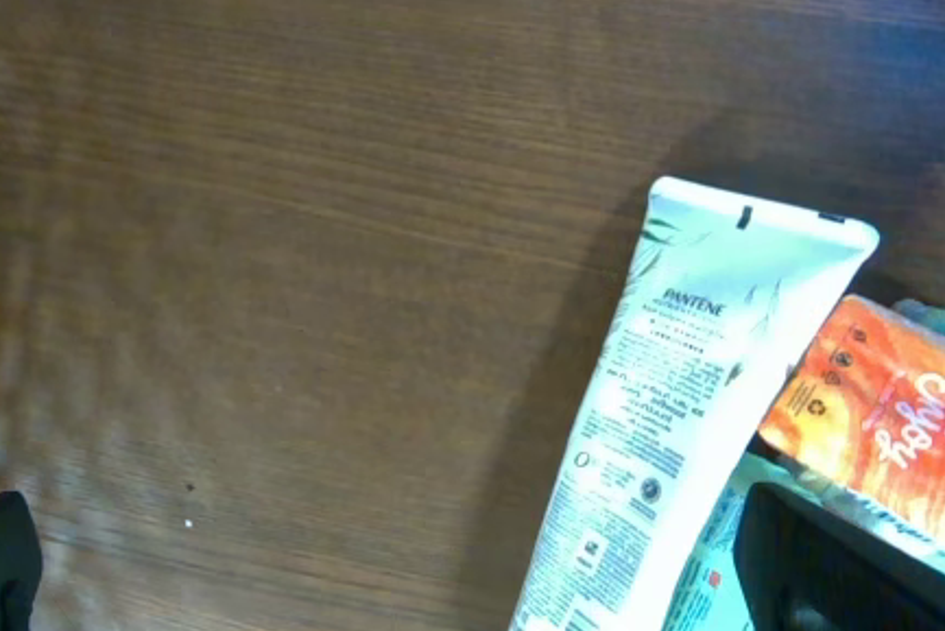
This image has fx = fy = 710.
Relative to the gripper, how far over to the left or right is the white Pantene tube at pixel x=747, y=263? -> That's 11.6 cm right.
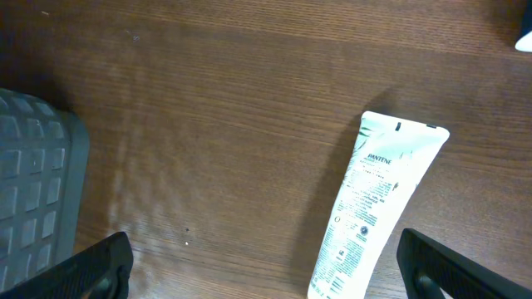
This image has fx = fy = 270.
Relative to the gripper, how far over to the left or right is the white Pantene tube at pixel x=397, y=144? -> That's 11.3 cm right.
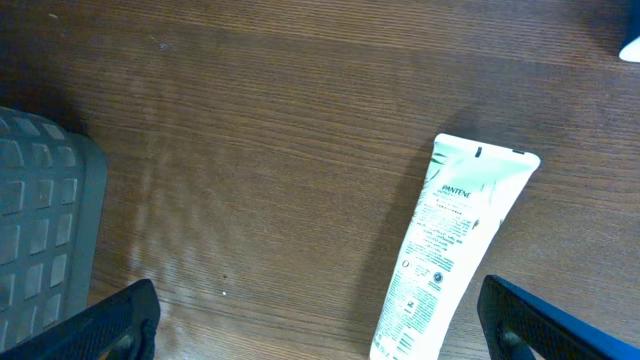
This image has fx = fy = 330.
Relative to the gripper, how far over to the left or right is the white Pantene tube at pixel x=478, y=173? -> That's 11.3 cm right.
